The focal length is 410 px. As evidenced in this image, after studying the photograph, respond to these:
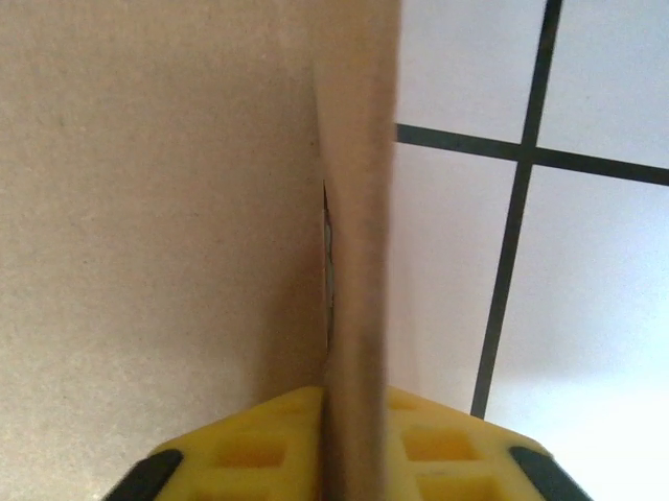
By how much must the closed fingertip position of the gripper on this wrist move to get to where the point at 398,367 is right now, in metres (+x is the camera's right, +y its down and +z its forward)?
(0.013, -0.007, 0.005)

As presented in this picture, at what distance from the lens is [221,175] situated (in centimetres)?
8.4

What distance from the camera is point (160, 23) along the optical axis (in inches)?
3.05

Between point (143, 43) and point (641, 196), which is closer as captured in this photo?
point (143, 43)

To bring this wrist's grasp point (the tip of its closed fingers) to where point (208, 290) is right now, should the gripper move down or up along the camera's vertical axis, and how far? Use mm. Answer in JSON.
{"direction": "up", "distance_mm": 27}

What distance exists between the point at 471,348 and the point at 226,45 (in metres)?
0.086

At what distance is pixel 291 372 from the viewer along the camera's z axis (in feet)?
0.302

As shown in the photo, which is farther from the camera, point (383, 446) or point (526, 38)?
point (526, 38)

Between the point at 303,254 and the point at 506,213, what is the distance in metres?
0.048

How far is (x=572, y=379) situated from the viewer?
0.104 metres

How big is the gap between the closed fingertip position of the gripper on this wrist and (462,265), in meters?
0.043

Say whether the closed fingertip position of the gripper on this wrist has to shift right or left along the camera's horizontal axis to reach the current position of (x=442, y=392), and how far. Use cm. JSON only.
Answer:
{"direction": "right", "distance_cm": 2.4}

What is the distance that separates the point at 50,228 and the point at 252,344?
0.047 m

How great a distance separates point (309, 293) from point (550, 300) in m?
0.059

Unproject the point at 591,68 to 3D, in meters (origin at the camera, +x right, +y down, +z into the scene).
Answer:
(0.059, -0.043, 0.093)

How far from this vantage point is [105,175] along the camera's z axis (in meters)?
0.081

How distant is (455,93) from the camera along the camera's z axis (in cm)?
9.1

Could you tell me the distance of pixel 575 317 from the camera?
102mm

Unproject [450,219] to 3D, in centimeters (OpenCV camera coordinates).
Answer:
(2.7, -0.8, 9.5)

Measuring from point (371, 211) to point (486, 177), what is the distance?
29 mm

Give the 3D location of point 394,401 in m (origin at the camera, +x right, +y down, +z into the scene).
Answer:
(0.012, 0.029, 0.081)

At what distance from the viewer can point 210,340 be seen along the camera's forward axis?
89 millimetres

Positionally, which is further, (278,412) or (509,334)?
(509,334)

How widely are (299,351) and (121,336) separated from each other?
0.124 feet

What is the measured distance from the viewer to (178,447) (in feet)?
0.216
